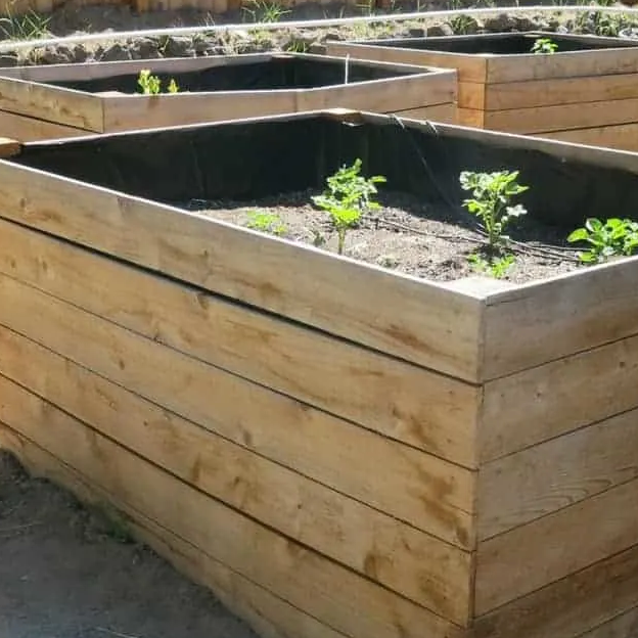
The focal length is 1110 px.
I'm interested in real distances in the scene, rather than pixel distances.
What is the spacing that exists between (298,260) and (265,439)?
51 centimetres

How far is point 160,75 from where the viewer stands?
23.6 feet

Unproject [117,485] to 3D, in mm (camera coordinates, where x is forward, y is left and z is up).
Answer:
(3514, 636, -523)

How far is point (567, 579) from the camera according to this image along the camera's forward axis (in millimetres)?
2632

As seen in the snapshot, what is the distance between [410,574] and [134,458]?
1.16m

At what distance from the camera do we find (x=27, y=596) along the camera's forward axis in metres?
3.24

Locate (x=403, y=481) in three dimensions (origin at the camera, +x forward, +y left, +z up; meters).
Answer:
(2.52, -0.19, -0.37)

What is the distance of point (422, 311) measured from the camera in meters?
2.38

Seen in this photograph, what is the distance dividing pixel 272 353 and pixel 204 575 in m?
0.80

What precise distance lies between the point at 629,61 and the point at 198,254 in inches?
215

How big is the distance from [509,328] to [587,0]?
15.1 meters

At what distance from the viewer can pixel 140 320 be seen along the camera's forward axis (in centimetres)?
324

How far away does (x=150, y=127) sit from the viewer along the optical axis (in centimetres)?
565

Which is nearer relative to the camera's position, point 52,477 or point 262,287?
point 262,287

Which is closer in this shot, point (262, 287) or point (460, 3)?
point (262, 287)

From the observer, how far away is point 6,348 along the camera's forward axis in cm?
393

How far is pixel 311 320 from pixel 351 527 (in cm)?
51

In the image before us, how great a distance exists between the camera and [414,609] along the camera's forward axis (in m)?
2.56

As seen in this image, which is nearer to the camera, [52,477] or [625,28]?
[52,477]

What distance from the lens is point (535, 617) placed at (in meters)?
2.58

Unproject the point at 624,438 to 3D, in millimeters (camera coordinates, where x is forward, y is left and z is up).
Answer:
(2657, -736, -287)

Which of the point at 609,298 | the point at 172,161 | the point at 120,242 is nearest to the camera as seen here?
the point at 609,298

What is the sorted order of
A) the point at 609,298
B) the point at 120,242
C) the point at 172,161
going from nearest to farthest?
the point at 609,298 → the point at 120,242 → the point at 172,161
